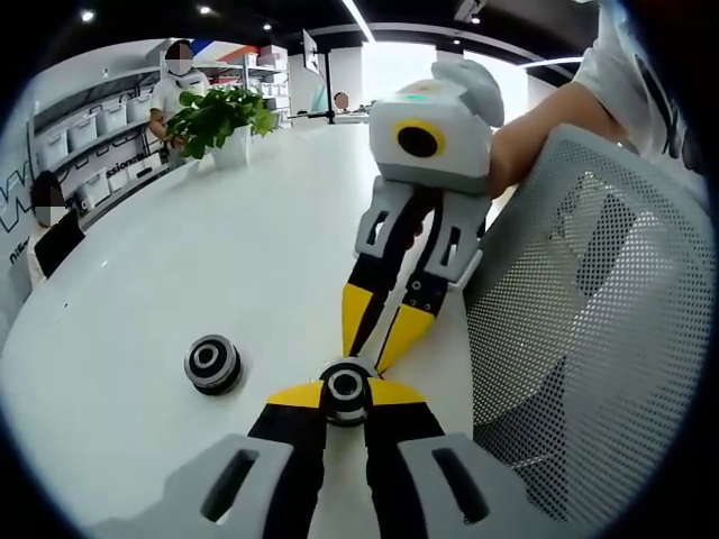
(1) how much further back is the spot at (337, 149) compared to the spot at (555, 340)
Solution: 55.6 cm.
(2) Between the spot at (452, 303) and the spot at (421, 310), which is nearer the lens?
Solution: The spot at (421, 310).
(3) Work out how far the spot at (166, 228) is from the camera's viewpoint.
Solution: 33.2 cm.
